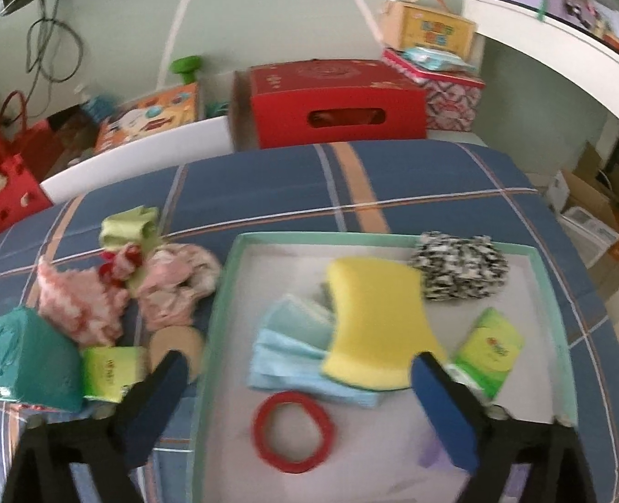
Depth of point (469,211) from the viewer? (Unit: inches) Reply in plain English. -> The range from the camera to point (469,211) is 11.5 in.
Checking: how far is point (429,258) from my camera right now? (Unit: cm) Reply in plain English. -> From the lens, point (429,258) is about 21.2 cm away.
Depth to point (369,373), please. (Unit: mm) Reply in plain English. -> In this image, the depth of point (369,373) is roughly 149 mm.
